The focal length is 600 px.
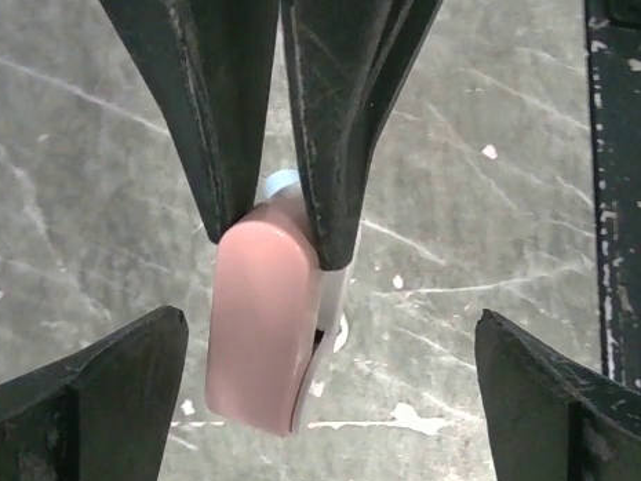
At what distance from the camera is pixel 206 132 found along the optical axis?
0.375ft

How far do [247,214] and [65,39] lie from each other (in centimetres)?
29.8

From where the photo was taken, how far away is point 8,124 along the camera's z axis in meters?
0.356

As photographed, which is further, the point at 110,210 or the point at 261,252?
the point at 110,210

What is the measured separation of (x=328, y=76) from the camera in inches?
3.75

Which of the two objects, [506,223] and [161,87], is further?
[506,223]

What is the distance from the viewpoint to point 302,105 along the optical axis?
0.331ft

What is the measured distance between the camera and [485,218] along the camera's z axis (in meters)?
0.378

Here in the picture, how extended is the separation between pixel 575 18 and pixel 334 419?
0.319 metres

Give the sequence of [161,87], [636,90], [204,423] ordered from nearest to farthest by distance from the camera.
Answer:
[161,87]
[204,423]
[636,90]

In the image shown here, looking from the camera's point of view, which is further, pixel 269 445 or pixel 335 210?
pixel 269 445

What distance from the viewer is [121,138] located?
36.2 centimetres

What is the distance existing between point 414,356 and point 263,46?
0.262 metres

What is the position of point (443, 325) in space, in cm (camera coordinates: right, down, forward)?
(7.6, 5.3, 36.3)

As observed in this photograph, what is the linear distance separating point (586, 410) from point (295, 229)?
0.224 ft

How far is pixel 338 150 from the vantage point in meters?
0.107

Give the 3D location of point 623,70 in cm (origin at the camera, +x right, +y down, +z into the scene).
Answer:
(21.3, -11.9, 40.5)

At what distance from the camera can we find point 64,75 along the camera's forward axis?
36.4cm

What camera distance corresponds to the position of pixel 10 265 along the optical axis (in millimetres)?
342

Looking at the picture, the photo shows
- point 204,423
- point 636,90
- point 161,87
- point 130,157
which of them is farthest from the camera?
point 636,90

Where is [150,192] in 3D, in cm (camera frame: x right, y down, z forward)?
(-9.9, -2.8, 35.8)

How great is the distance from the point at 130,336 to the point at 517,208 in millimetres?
313

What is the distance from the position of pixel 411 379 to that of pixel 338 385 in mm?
44
